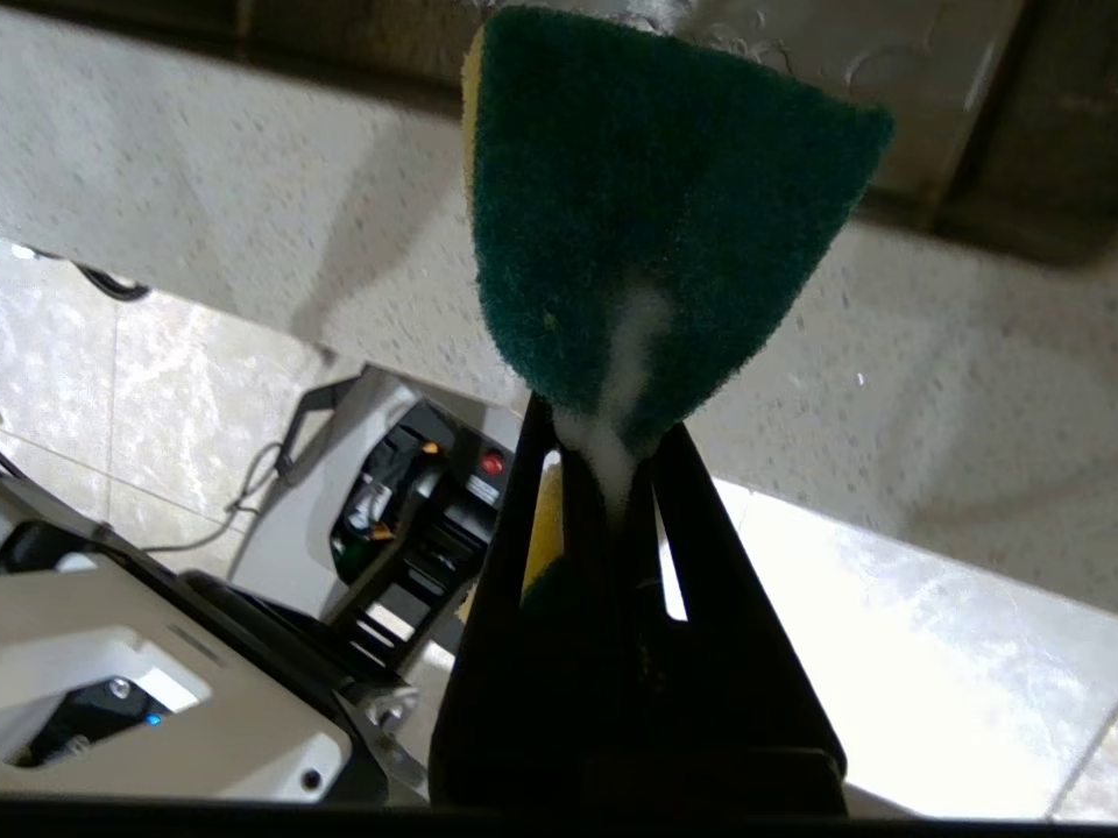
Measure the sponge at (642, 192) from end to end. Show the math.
Real span ~ 5.0 cm
Edges: (557, 424), (697, 46)
Apparent span = sqrt((697 - 557)**2 + (424 - 46)**2) = 403 px
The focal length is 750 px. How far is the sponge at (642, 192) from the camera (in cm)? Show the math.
Depth = focal length * real span / apparent span = 750 * 5.0 / 403 = 9.3 cm
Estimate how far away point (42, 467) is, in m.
1.605
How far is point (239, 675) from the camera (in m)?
0.412
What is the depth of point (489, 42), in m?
0.091
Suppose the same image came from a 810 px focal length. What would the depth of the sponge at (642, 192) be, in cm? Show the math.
Depth = focal length * real span / apparent span = 810 * 5.0 / 403 = 10.0 cm
